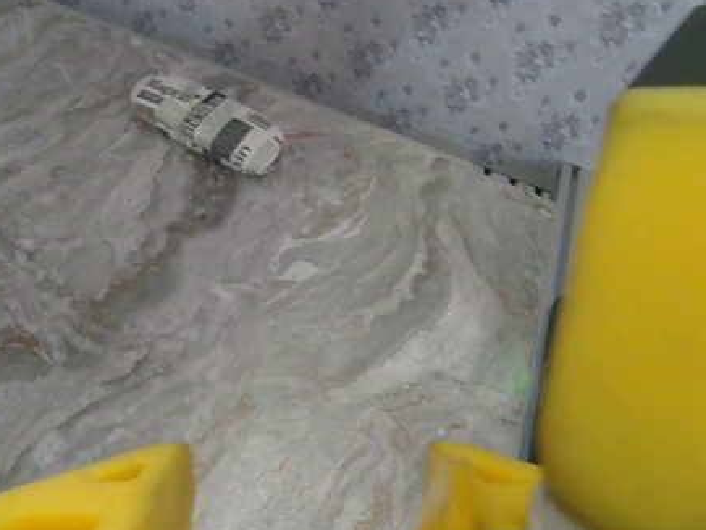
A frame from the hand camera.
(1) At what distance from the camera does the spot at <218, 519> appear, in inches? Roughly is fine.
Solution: About 15 in
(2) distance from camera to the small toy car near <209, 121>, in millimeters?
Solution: About 580 mm
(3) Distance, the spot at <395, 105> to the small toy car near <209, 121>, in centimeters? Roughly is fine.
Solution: About 26 cm
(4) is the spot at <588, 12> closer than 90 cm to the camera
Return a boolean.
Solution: True
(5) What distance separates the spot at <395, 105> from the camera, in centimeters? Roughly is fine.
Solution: About 75 cm
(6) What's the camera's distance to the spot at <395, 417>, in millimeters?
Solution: About 466 mm
